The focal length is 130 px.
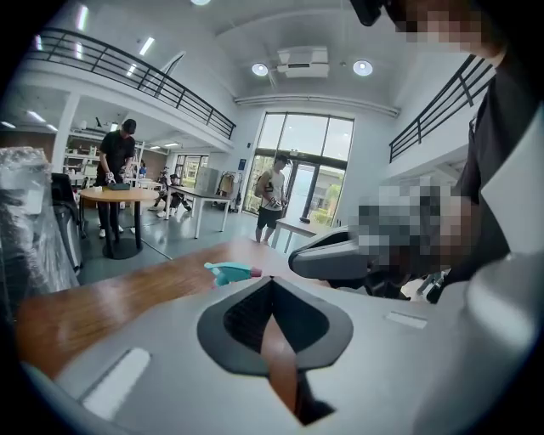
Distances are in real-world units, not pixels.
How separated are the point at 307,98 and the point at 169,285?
5304 mm

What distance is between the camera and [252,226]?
363.2 cm

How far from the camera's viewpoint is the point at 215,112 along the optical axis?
144.06 inches

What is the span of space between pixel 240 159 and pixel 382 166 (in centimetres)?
490.1

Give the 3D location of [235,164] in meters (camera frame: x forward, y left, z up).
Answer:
(4.734, 1.402, 1.949)

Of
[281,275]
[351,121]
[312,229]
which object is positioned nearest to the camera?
[281,275]

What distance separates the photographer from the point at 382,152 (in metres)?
3.012

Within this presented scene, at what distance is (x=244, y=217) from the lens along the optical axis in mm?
4439

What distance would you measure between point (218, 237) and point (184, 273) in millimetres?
2145

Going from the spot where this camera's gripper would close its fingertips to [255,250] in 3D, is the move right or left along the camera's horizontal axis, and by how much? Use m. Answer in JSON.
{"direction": "left", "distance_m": 0.095}

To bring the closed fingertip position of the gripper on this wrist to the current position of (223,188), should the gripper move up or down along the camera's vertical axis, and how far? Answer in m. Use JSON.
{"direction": "up", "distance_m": 1.033}

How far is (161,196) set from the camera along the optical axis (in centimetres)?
250.2

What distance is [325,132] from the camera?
3.800 m

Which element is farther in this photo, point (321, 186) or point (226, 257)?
point (321, 186)

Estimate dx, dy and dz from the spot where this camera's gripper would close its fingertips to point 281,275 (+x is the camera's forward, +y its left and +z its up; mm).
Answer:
(383, -33, -199)

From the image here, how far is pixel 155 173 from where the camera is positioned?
4.665 m

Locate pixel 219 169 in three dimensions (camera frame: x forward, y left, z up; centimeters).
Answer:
(500.0, 217.7, 187.4)

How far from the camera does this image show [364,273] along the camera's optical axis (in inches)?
3.49

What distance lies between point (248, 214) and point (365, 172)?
14.269ft

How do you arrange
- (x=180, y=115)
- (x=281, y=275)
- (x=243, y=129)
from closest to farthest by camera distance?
(x=281, y=275) → (x=180, y=115) → (x=243, y=129)

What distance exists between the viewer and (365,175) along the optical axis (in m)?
3.304

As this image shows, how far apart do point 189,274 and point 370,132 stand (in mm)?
5202

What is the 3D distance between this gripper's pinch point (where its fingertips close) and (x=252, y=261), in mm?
474

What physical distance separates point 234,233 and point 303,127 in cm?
429.1

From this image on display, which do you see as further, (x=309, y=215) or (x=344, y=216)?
(x=309, y=215)

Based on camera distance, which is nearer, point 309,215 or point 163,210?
point 163,210

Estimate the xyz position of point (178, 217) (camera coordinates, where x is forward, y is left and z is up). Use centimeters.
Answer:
(268.7, 225.0, -7.1)
